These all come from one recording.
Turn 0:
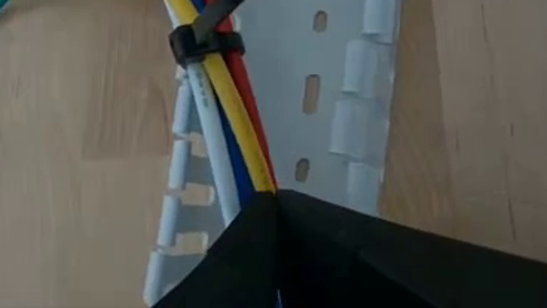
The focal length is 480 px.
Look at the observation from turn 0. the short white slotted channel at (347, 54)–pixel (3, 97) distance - 14.0 centimeters
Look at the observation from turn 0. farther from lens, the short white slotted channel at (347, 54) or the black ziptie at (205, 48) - the short white slotted channel
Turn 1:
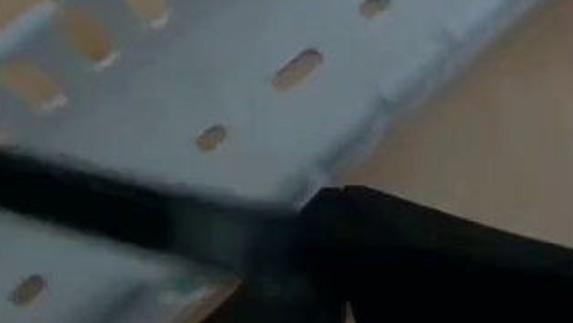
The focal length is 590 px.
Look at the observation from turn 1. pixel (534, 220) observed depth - 12.3 centimeters
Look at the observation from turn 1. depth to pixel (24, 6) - 13.5 centimeters
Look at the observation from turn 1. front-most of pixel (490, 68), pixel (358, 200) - pixel (358, 200)
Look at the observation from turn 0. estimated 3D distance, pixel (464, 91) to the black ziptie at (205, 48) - 7.8 centimeters
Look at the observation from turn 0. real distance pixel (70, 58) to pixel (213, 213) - 8.9 centimeters
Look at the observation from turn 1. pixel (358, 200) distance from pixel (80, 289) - 6.7 centimeters
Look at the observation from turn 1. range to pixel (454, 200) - 12.4 centimeters
